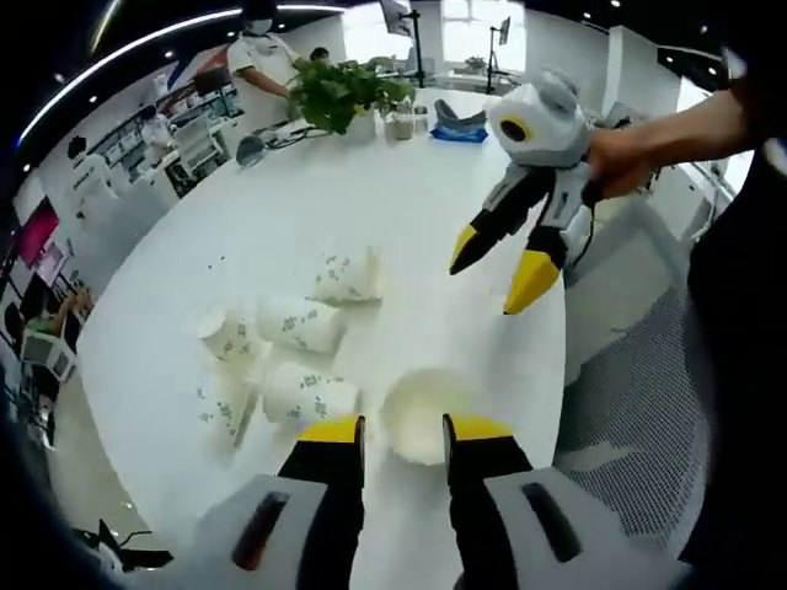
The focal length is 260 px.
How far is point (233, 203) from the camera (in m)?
0.563
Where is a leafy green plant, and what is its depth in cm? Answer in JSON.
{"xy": [332, 92], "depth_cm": 50.9}
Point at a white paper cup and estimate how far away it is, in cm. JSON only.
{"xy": [346, 279], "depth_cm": 29.7}
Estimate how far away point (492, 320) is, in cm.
31.2
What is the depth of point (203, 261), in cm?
42.9
